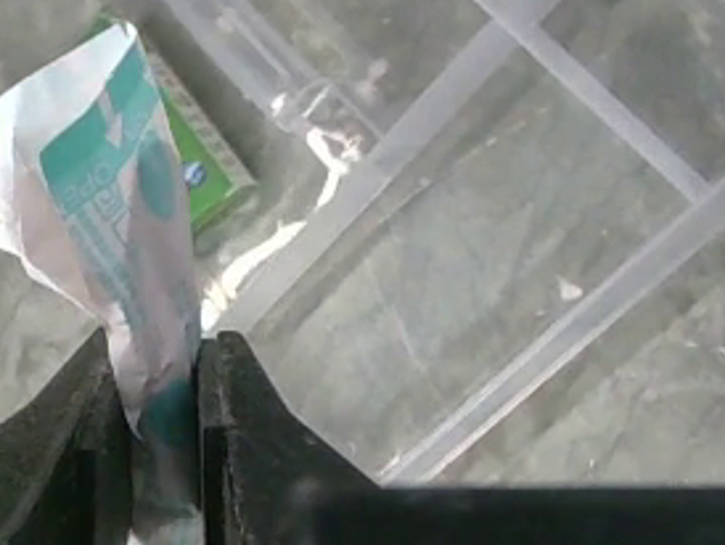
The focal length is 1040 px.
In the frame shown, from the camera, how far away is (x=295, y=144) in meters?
0.262

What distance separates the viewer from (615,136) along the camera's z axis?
0.760 feet

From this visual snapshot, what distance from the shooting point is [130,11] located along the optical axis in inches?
10.84

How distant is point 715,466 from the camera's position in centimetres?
23.4

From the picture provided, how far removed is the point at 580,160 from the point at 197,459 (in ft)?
0.433

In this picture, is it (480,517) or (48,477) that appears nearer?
(480,517)

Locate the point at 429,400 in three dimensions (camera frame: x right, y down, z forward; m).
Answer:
(0.015, 0.030, 0.256)

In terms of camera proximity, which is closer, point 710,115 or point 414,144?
point 710,115

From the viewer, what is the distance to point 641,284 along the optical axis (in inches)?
8.42

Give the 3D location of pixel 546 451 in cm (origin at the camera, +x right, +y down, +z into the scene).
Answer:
(4.1, 4.0, 24.7)

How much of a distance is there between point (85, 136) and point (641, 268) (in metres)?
0.130

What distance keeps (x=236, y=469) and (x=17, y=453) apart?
0.069ft

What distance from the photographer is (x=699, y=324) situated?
0.231m

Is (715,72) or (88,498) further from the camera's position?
(715,72)

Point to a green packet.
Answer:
(197,144)

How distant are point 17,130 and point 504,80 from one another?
15.0cm

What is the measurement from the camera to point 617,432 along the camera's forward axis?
0.241 meters

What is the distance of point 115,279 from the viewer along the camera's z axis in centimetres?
11.6
